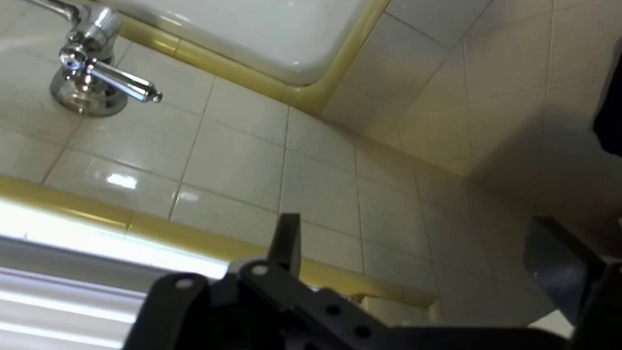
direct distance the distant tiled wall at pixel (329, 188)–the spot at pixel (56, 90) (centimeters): 31.6
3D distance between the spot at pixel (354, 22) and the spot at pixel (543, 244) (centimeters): 46.1
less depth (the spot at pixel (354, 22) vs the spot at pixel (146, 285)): spot at pixel (146, 285)
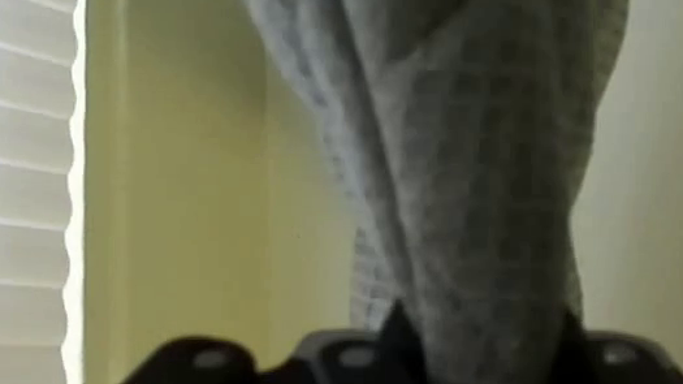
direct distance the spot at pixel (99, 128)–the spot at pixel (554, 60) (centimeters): 26.5
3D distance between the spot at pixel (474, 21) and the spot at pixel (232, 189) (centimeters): 29.7
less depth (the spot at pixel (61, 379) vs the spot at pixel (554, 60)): spot at pixel (554, 60)
